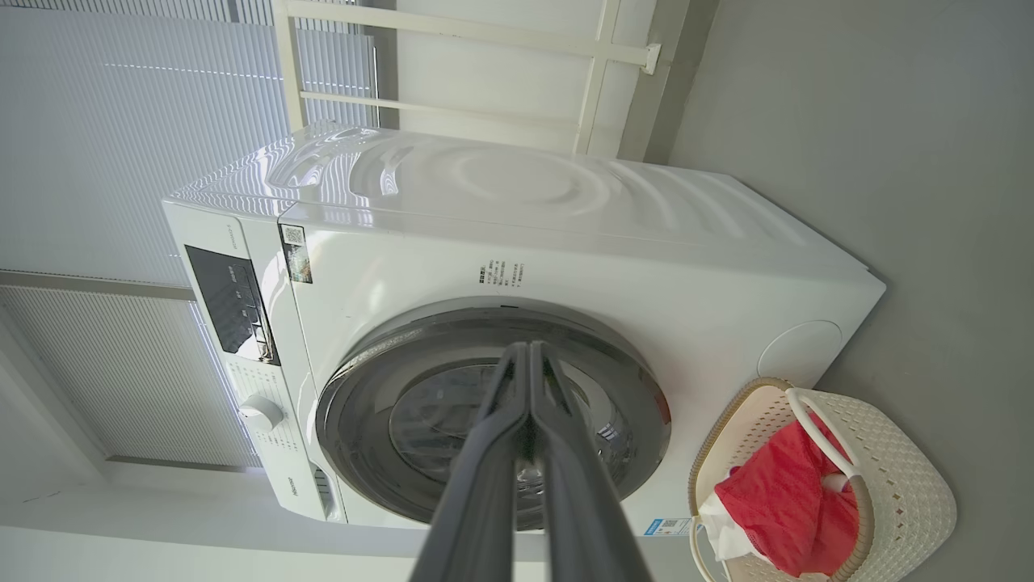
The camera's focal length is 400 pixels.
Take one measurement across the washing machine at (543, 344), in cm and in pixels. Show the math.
Actual size ≈ 78.7 cm
Edges: (201, 309), (820, 373)
Apparent size = √((820 - 201)² + (373 - 309)²) = 622 px
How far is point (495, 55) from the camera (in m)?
1.117
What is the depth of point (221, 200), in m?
0.407
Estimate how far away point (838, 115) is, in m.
0.567
